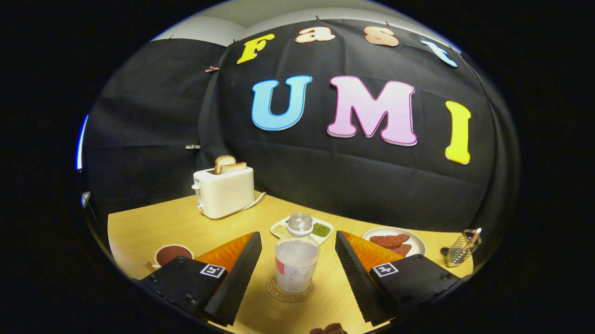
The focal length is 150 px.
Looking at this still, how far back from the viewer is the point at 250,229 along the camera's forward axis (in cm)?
40.8

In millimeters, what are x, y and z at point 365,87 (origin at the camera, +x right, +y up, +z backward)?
(238, 368, -450)

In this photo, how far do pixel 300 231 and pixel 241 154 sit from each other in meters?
0.708

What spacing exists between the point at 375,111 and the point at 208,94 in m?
1.099

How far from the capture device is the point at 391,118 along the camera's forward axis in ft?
1.436

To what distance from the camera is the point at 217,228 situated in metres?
0.384

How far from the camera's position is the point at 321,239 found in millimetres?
374

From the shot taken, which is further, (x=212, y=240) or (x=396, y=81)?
(x=396, y=81)

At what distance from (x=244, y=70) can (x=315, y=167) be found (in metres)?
0.816

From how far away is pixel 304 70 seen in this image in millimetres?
532

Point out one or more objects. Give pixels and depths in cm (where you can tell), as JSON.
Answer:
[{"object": "bottle", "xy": [296, 264], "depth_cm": 13.7}, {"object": "small divided dish", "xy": [320, 229], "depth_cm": 42.6}, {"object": "grater", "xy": [461, 249]}, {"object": "coaster", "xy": [291, 298]}, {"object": "wood worktop", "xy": [153, 222]}]

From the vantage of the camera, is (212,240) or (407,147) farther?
(407,147)

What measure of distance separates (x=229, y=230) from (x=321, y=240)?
269 millimetres

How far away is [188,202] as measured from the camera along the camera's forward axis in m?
0.498

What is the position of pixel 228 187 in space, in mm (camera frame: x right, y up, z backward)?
(-233, -52, -447)

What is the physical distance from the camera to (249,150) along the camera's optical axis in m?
0.721

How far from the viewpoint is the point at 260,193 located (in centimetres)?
67.8

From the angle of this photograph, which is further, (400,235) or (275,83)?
(275,83)
